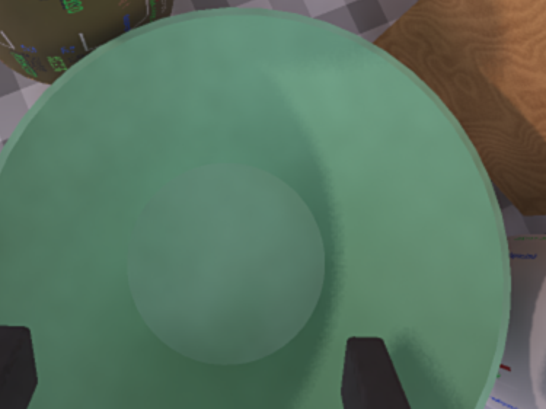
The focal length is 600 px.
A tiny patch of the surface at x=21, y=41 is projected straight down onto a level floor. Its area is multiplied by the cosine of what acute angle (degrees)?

About 90 deg

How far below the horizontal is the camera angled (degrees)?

About 79 deg

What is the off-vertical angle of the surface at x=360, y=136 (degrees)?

About 34 deg

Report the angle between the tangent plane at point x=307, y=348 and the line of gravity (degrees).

About 38 deg

